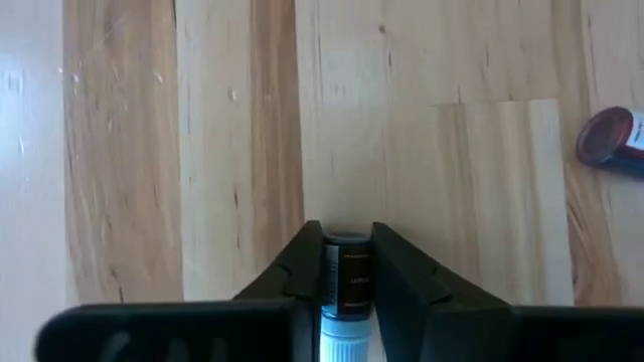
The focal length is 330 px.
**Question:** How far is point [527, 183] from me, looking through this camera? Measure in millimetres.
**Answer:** Point [527, 183] sits about 108 millimetres away.

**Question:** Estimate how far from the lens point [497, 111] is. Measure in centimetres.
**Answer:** It's roughly 11.0 centimetres from the lens.

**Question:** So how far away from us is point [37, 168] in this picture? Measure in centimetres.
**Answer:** About 11.9 centimetres.

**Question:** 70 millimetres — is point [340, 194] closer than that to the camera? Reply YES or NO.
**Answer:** NO

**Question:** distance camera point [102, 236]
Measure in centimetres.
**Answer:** Point [102, 236] sits about 11.7 centimetres away.

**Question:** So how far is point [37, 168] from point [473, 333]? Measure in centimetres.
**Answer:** About 14.9 centimetres apart.

